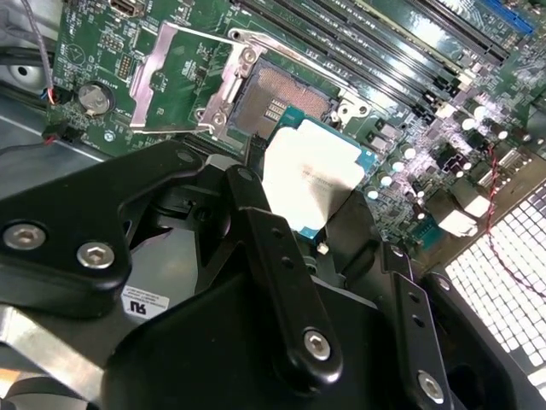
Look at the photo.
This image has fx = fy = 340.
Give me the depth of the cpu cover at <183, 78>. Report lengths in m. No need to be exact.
Close to 0.22 metres.
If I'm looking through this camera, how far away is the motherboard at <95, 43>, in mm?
Approximately 207 millimetres.
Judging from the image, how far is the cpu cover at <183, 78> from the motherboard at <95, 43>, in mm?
Around 57 millimetres.
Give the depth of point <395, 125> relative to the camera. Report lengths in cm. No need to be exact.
Close to 23 centimetres.
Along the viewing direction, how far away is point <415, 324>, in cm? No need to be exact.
About 8 centimetres from the camera.
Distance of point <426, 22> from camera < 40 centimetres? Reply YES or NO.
YES
